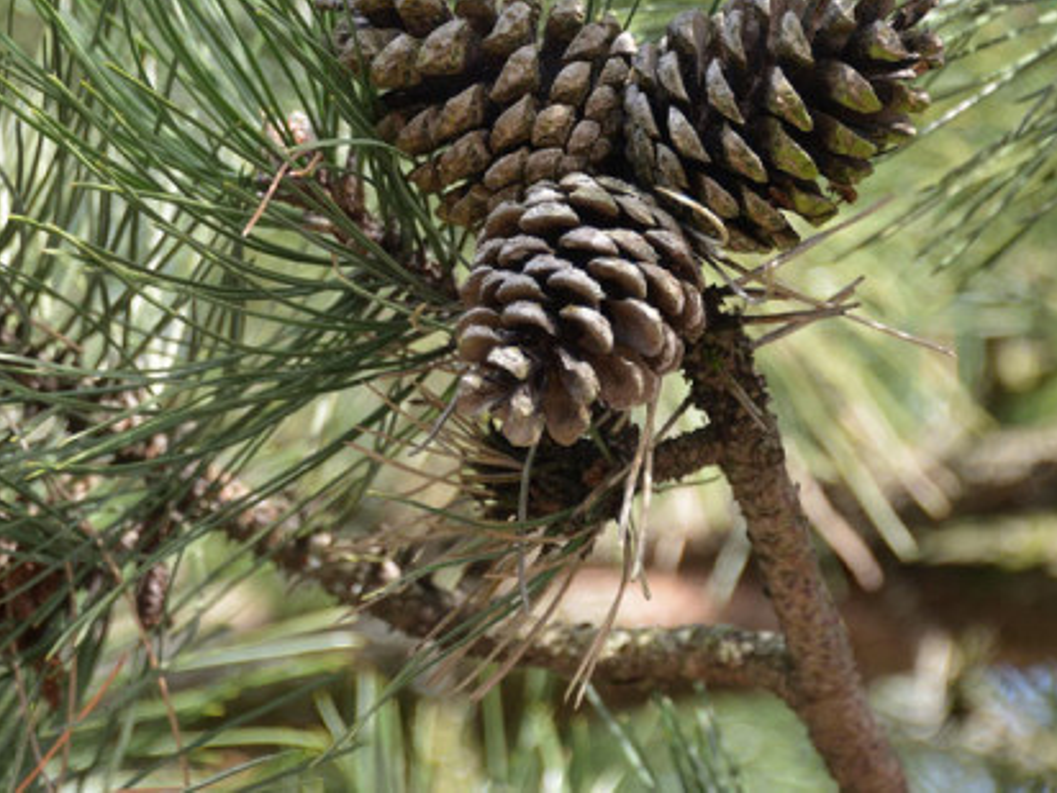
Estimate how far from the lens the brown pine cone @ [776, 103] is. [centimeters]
55.8cm
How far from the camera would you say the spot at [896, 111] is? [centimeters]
56.8cm
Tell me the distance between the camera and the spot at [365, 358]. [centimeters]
62.5cm
